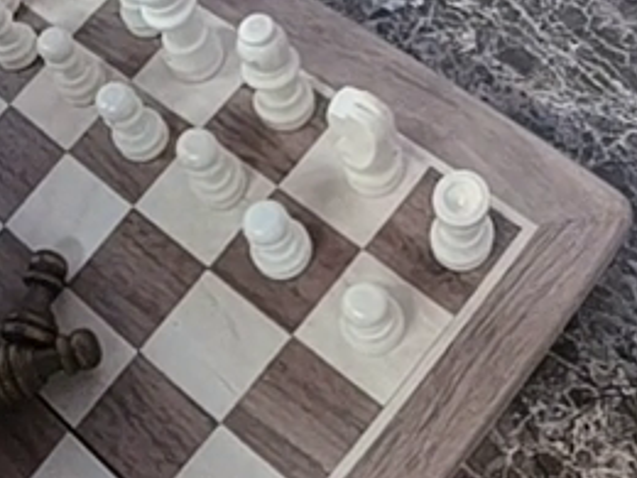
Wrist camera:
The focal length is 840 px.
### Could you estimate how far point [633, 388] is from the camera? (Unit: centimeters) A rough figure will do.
Approximately 23 cm

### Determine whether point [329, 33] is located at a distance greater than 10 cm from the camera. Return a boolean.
True

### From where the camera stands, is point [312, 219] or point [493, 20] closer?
Point [312, 219]

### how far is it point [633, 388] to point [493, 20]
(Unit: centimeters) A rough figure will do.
Approximately 13 cm

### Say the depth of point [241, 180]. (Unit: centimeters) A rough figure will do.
Approximately 23 cm

